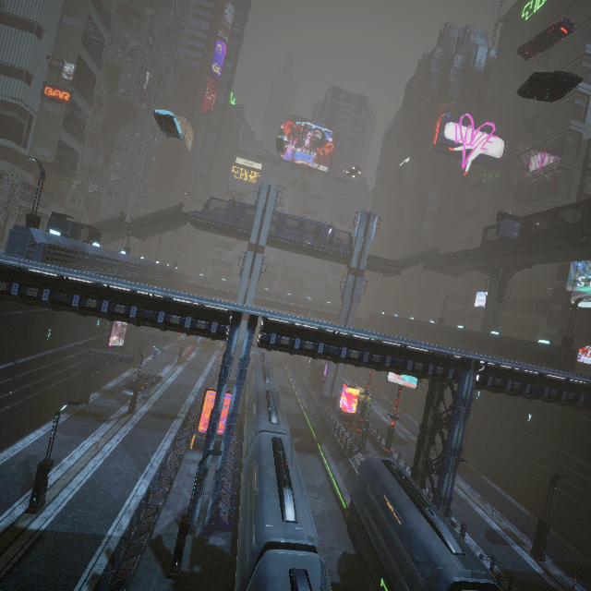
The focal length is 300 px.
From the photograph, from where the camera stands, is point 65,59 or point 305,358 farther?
point 305,358

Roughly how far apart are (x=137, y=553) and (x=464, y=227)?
71895mm

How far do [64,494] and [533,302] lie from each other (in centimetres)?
5748

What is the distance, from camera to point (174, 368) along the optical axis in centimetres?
4166

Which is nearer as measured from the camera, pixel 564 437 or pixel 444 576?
pixel 444 576

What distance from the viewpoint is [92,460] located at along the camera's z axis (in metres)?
19.6

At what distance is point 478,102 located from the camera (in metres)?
72.8

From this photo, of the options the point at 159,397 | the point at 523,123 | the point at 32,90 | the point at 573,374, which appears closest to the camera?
the point at 573,374

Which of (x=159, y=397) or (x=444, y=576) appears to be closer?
(x=444, y=576)

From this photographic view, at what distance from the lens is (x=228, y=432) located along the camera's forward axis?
15.7m

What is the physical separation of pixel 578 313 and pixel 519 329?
1238 centimetres

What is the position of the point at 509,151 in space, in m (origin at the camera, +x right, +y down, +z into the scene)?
(40.44, -27.17, 55.91)

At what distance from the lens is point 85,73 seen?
4278cm

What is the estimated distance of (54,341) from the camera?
21531mm

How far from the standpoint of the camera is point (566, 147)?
150 ft

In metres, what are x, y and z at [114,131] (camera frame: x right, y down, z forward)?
(-37.36, -33.75, 60.84)

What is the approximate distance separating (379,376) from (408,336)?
10.9 metres

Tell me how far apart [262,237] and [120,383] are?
23.8m

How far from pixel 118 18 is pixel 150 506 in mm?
80247

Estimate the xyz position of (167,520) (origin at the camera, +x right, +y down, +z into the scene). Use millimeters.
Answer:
(-6966, 12246, 16094)

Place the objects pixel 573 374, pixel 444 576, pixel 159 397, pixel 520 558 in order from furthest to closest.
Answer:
pixel 159 397 > pixel 573 374 > pixel 520 558 > pixel 444 576

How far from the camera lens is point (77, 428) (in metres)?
22.6

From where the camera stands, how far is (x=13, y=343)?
17641 millimetres
